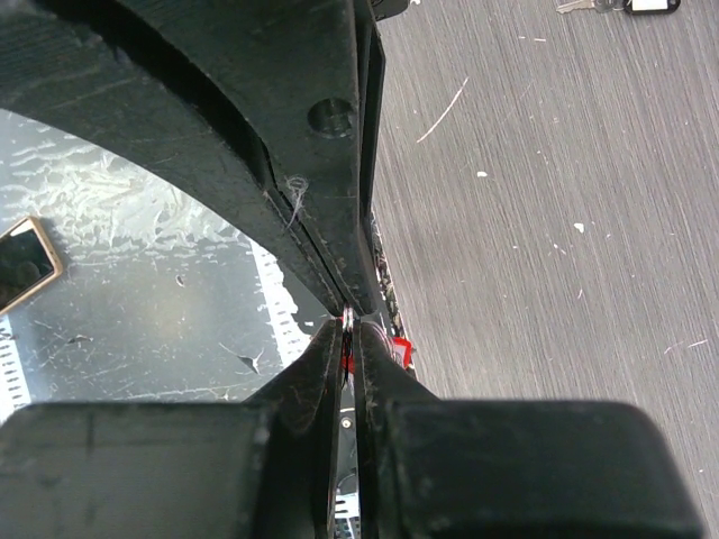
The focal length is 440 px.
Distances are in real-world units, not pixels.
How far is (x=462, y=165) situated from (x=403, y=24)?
15.5 centimetres

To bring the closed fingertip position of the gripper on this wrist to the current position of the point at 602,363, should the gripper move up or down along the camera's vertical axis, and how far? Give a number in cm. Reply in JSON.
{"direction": "down", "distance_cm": 6.8}

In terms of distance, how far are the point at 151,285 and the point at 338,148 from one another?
483mm

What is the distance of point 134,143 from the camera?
0.221ft

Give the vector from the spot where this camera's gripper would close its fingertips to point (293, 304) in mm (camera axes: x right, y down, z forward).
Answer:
(-62, 15, 325)

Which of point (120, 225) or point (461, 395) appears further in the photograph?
point (120, 225)

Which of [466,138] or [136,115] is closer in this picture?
[136,115]

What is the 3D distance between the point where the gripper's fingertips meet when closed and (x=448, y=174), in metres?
0.33

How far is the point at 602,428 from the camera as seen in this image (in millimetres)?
33

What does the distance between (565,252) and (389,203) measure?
178mm

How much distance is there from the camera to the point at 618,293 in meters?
0.42

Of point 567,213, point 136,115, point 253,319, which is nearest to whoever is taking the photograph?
point 136,115

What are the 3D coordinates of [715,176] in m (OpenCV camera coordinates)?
(0.331, -0.089, 0.399)

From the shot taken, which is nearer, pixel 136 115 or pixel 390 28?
pixel 136 115

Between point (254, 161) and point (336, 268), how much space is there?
43mm

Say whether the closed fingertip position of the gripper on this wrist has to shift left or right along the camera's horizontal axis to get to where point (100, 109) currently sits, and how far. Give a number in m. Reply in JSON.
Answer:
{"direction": "left", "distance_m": 0.032}

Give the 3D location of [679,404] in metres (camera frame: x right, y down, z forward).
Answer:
(0.309, 0.124, 0.414)

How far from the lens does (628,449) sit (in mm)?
32

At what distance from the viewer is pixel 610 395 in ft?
1.39

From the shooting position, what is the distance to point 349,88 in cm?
6.5

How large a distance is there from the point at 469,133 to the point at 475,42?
0.09m

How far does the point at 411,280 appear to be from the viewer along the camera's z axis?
0.45 m

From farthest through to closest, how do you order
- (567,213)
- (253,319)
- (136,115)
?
(253,319), (567,213), (136,115)

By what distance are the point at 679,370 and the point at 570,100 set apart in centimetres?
27.6

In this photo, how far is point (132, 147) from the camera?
0.07 m

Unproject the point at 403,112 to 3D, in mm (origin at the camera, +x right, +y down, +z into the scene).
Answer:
(51, -164, 446)

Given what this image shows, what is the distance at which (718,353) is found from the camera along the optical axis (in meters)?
0.41
